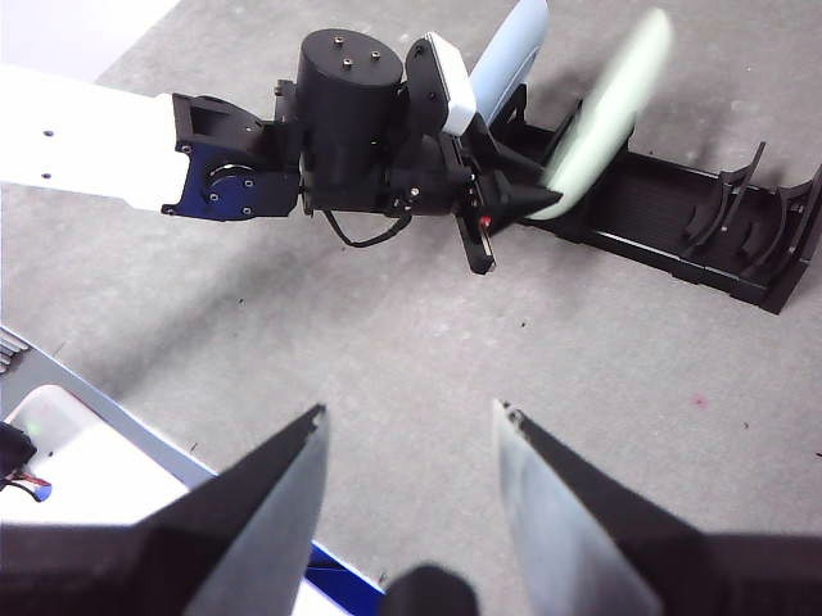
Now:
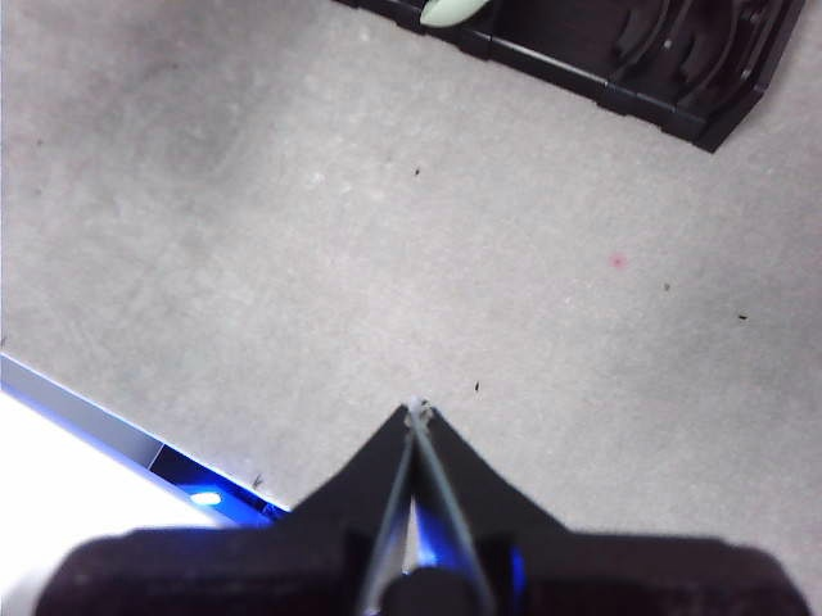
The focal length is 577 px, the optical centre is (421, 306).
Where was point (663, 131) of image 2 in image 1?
[731, 296]
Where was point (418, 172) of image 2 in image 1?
[523, 325]
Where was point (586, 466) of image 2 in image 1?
hidden
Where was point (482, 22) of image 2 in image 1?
[574, 217]
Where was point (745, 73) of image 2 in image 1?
[791, 249]
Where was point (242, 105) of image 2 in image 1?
[389, 275]
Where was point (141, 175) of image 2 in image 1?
[312, 324]
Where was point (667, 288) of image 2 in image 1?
[746, 426]
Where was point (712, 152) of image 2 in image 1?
[776, 313]
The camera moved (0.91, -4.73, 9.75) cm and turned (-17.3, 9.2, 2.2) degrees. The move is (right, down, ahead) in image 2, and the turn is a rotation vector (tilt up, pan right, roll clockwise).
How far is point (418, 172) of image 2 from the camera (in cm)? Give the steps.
In image 1: (523, 325)
Lens distortion: small
Without the rotation = (523, 325) rotated by (17.3, -9.2, -2.2) degrees = (428, 145)
Disparity in y = 145 - 172 = -27 px
Pixels from centre = 145 - 306 = -161 px
Depth = (focal length * move down - pixels from centre * move ahead) / disparity = (577 * (-4.73) - (-161) * 9.75) / (-27) = (-2729.21 - (-1569.75)) / (-27) = -1159.46 / (-27) = 42.9 cm
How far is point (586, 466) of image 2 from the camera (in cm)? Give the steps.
In image 1: hidden, so can't triangulate
Estimated depth: about 38.6 cm
